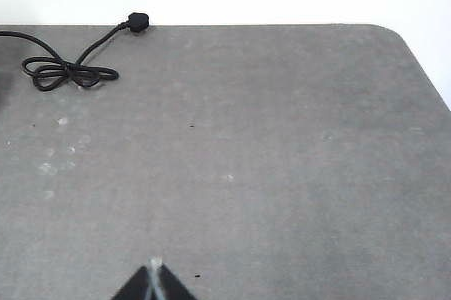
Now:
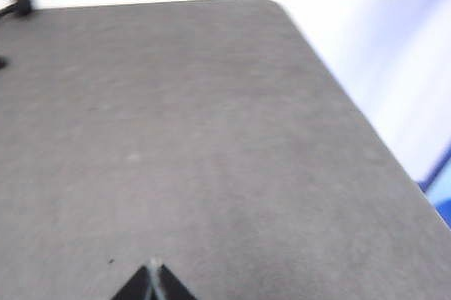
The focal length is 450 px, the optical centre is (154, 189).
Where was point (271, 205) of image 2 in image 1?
[368, 244]
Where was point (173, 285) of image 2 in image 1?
on the gripper
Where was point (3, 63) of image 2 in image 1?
[115, 75]
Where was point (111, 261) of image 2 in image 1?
[198, 275]
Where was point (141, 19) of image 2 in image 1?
[250, 41]
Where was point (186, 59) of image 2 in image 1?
[292, 84]
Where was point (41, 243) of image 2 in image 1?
[134, 248]
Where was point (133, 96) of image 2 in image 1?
[234, 117]
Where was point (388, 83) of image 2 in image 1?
out of view
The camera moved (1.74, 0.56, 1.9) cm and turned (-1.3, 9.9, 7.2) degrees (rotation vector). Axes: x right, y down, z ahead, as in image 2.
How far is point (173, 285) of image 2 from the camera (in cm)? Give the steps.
Same point in image 1: it moves with the camera, so can't triangulate
Estimated depth ≈ 11.3 cm
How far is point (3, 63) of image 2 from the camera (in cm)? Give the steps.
Same point in image 1: (115, 75)
Lens distortion: small
With the camera's turn undone = (115, 75) rotated by (1.3, -9.9, -7.2) degrees = (19, 71)
Parallax in x = 19 - 3 = 16 px
Pixels from centre = 19 - 154 = -135 px
Depth = (focal length * move right - pixels from centre * move ahead) / parallax = (450 * 1.74 - (-135) * 1.9) / 16 = (783 - (-256.5)) / 16 = 1039.5 / 16 = 65.0 cm
